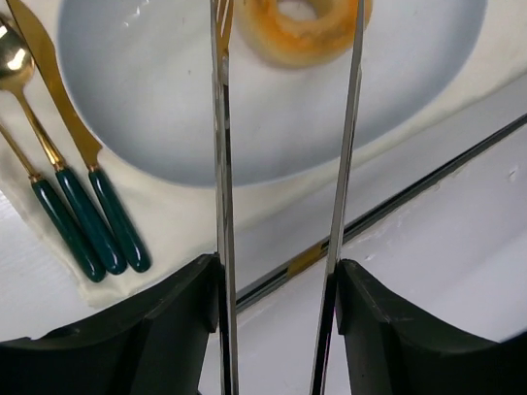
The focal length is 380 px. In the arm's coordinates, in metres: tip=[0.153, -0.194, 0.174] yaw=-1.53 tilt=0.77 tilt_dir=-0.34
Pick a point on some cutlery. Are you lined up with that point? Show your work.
Cutlery: pixel (72, 234)
Spot straight below the gripper: (216, 209)
Error right in the image ~ -0.100 m
Error up in the image ~ -0.012 m
Image right, in the arm's axes = (cos(yaw), sin(yaw)) = (cos(-1.53), sin(-1.53)) = (0.041, -0.999)
Image up, in the arm's axes = (-sin(yaw), cos(yaw)) = (0.999, 0.041)
Move = error right * image right + error up * image up = -0.100 * (0.041, -0.999) + (-0.012) * (0.999, 0.041) = (-0.016, 0.099) m
Target = tip + move = (0.153, -0.194) + (-0.016, 0.099) = (0.137, -0.095) m
Distance to move = sqrt((-0.016)**2 + 0.099**2) = 0.100 m
Lined up (within 0.02 m)? 0.100 >= 0.02, so no
